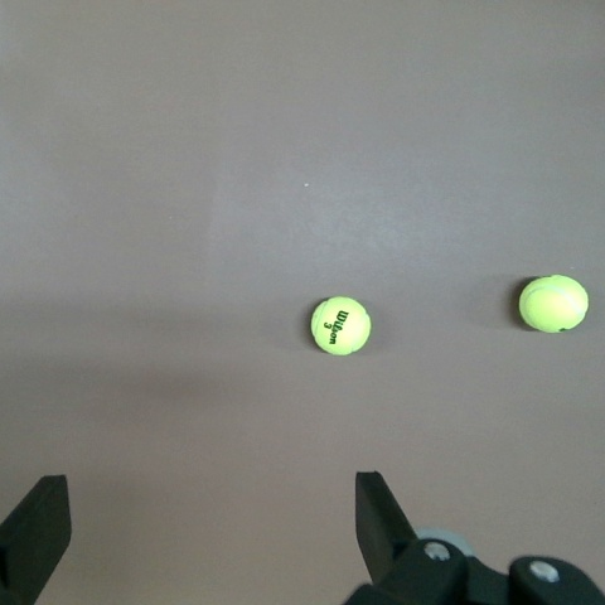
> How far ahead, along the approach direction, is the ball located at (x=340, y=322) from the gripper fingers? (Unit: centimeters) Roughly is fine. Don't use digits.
thirty-nine centimetres
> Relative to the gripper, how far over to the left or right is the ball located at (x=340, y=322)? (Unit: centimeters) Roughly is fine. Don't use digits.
twelve centimetres to the right
